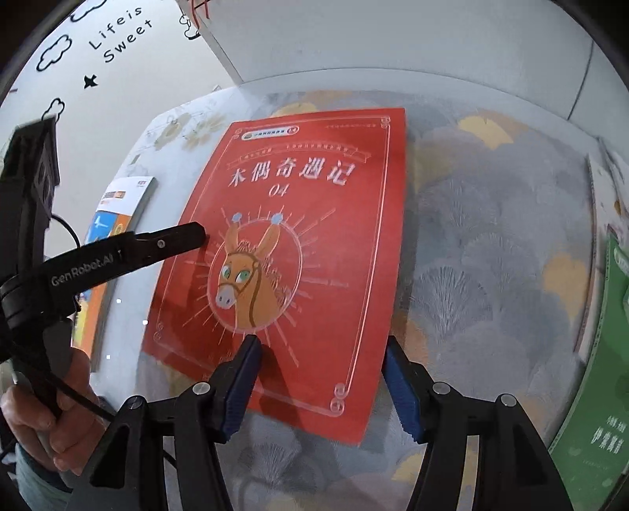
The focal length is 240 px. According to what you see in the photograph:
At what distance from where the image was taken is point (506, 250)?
124mm

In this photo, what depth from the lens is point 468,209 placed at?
139mm

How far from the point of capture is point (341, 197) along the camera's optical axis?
13.9 centimetres

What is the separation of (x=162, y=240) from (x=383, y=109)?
0.192 m

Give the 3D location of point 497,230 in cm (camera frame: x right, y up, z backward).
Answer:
(12.4, 3.1, -12.9)

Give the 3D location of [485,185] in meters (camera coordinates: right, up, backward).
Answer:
(0.127, 0.068, -0.140)

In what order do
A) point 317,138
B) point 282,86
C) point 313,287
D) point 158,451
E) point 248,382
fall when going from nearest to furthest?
1. point 158,451
2. point 248,382
3. point 313,287
4. point 317,138
5. point 282,86

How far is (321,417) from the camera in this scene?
0.106 m

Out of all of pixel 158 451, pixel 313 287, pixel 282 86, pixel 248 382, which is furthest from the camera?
pixel 282 86

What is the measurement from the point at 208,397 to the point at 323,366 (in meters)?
0.060

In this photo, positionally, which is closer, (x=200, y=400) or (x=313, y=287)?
(x=200, y=400)

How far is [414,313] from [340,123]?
149 millimetres

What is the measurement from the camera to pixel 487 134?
14.8cm

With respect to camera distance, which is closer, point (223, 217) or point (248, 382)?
point (248, 382)

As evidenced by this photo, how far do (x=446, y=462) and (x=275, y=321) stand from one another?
106 millimetres

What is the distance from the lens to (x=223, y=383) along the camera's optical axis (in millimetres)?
78

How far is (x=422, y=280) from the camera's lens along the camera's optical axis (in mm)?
135

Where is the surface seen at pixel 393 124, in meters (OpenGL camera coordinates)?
(0.058, 0.112, -0.148)

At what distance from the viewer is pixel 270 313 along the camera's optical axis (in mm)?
131

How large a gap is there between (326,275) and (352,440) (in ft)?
0.285

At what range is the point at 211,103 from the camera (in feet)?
0.938
